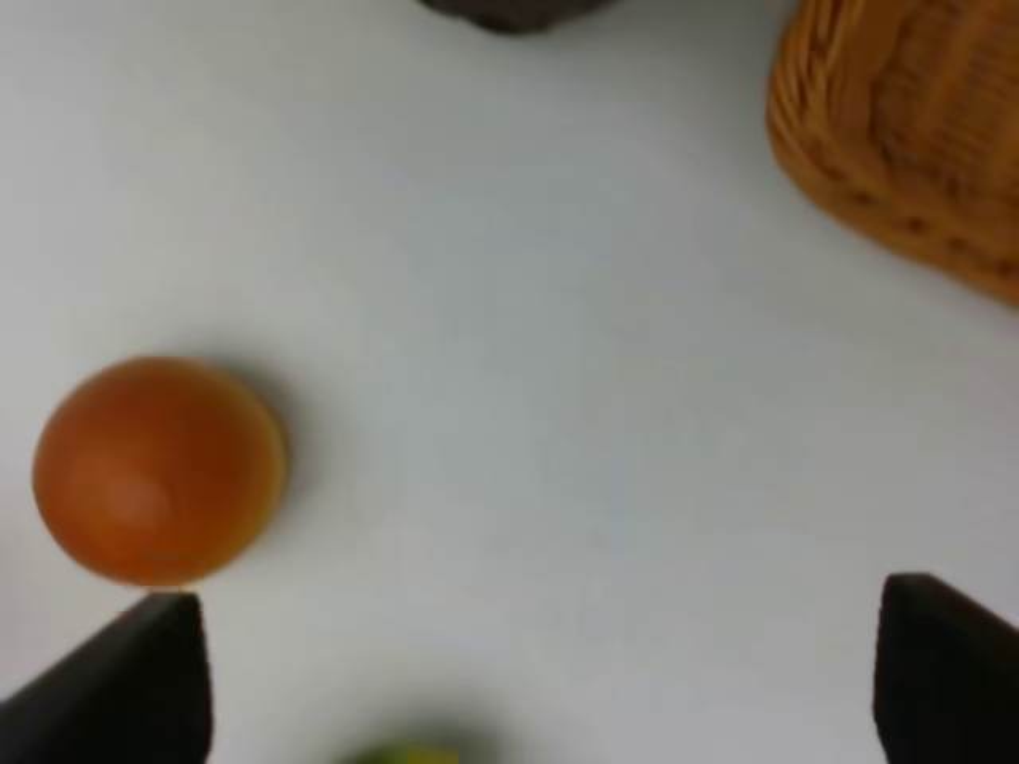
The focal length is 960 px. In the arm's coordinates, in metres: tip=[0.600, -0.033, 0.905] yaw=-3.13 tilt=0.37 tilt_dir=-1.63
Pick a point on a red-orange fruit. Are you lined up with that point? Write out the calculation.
Red-orange fruit: pixel (156, 465)
Going straight down, the gripper lands at: (509, 473)
Offset right in the image ≈ -0.087 m
Offset up in the image ≈ 0.011 m
Image right, in the arm's axes = (cos(yaw), sin(yaw)) = (cos(-3.13), sin(-3.13)) = (-1.000, -0.012)
Image up, in the arm's axes = (-sin(yaw), cos(yaw)) = (0.012, -1.000)
Move = offset right × image right + offset up × image up = -0.087 × (-1.000, -0.012) + 0.011 × (0.012, -1.000) = (0.087, -0.010) m
New position = tip + move = (0.600, -0.033) + (0.087, -0.010) = (0.687, -0.043) m
Length of the move = √(0.087² + (-0.010)²) = 0.088 m
Lined up (within 0.02 m)? 0.088 ≥ 0.02, so no
